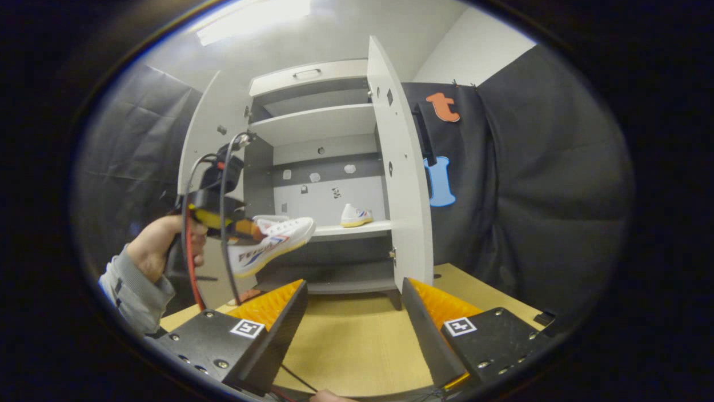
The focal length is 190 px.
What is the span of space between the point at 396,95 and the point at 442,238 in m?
0.920

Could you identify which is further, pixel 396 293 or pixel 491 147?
pixel 491 147

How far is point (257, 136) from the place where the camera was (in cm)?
63.7

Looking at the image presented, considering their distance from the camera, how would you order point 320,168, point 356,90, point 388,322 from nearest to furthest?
point 388,322
point 356,90
point 320,168

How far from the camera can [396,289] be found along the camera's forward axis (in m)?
0.496

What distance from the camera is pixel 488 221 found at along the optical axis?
935 millimetres

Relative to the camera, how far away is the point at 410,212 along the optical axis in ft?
1.032

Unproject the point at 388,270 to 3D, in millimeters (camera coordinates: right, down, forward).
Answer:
(118, 288, 627)

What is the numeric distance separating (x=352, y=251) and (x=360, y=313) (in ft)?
1.106

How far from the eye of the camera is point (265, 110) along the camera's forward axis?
67.3 centimetres

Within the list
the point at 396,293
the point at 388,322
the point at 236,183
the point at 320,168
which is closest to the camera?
the point at 236,183

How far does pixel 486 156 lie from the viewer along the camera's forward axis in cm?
90.3

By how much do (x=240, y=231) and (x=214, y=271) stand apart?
229mm

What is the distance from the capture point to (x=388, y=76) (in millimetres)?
293

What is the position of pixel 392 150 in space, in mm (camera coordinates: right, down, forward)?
(79, -127, 389)

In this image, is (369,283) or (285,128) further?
(285,128)

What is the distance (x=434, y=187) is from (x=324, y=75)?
0.839 metres

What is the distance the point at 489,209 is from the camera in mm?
927

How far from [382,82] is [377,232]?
2.099 feet

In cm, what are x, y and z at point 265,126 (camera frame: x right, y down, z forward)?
(-34.7, -32.4, 58.6)

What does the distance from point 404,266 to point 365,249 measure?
405 millimetres

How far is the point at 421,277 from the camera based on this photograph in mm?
270

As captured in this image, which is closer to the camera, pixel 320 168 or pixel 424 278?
pixel 424 278
